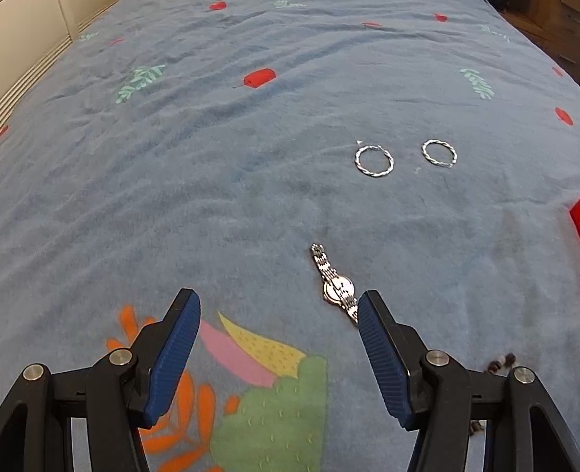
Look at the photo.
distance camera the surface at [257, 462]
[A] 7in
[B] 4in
[A]
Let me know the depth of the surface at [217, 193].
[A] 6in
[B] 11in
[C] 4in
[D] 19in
[B]
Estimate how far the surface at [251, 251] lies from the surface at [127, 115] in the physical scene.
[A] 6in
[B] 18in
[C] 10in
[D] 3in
[C]
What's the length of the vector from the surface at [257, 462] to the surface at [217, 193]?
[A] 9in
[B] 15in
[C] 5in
[A]
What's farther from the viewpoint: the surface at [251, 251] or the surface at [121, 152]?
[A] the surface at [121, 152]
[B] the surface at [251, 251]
[A]
